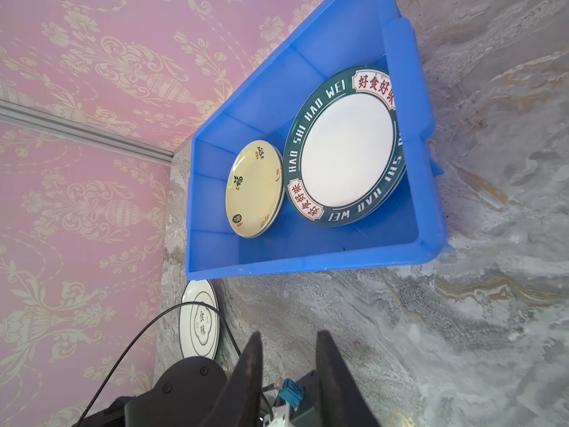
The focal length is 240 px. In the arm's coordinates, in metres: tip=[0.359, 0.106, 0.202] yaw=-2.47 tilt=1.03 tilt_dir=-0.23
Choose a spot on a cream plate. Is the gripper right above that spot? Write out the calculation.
Cream plate: pixel (254, 193)
Where the gripper would land: (430, 306)
Offset right in the picture ≈ -0.244 m
Offset up in the picture ≈ 0.157 m
Picture right, in the arm's axes = (cos(yaw), sin(yaw)) = (cos(-2.47), sin(-2.47)) = (-0.783, -0.622)
Picture up, in the arm's axes = (-sin(yaw), cos(yaw)) = (0.622, -0.783)
Move = offset right × picture right + offset up × picture up = -0.244 × (-0.783, -0.622) + 0.157 × (0.622, -0.783) = (0.289, 0.029) m
New position = tip + move = (0.359, 0.106) + (0.289, 0.029) = (0.648, 0.135) m
Distance to move = √(0.289² + 0.029²) = 0.290 m
Lined up (within 0.02 m)? 0.290 ≥ 0.02, so no
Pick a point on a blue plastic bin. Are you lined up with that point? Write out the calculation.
Blue plastic bin: pixel (351, 33)
Where the gripper would land: (430, 306)
Offset right in the picture ≈ -0.019 m
Offset up in the picture ≈ 0.260 m
Picture right, in the arm's axes = (cos(yaw), sin(yaw)) = (cos(-2.47), sin(-2.47)) = (-0.783, -0.622)
Picture up, in the arm's axes = (-sin(yaw), cos(yaw)) = (0.622, -0.783)
Move = offset right × picture right + offset up × picture up = -0.019 × (-0.783, -0.622) + 0.260 × (0.622, -0.783) = (0.177, -0.192) m
New position = tip + move = (0.359, 0.106) + (0.177, -0.192) = (0.536, -0.086) m
Distance to move = √(0.177² + (-0.192)²) = 0.261 m
Lined up (within 0.02 m)? 0.261 ≥ 0.02, so no
